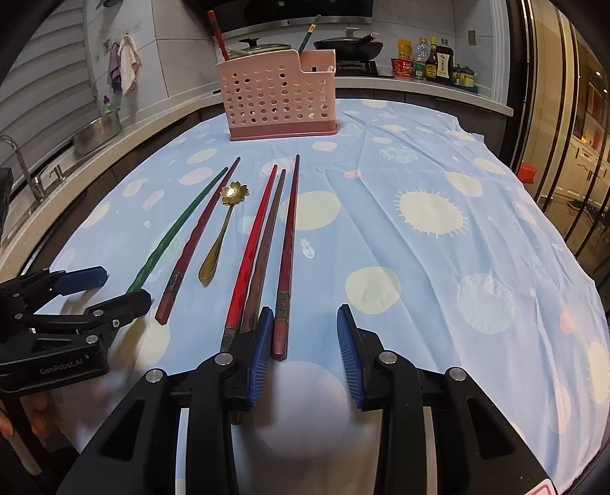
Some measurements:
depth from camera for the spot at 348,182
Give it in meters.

I'd say 0.221 m.

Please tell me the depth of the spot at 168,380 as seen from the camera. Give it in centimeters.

Roughly 6.4 cm.

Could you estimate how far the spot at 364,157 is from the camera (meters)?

Looks like 0.262 m.

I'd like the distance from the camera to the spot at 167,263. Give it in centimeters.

About 16.6 cm from the camera.

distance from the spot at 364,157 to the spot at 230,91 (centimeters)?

Roughly 24.4 cm in a straight line.

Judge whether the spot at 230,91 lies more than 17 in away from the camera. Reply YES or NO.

NO

